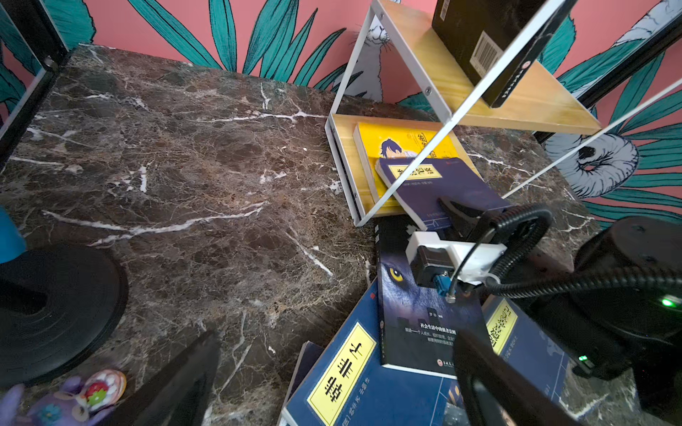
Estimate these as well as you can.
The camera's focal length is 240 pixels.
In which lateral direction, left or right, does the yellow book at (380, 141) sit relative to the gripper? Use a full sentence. To reach the yellow book at (380, 141), the hand has to go right.
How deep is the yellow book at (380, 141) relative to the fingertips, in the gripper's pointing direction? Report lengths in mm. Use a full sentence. The forward distance from the fingertips along the gripper's axis to the yellow book at (380, 141) is 347 millimetres.
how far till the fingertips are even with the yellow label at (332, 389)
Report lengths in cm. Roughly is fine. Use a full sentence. The approach depth from the fingertips to the yellow label at (332, 389) is about 7 centimetres.
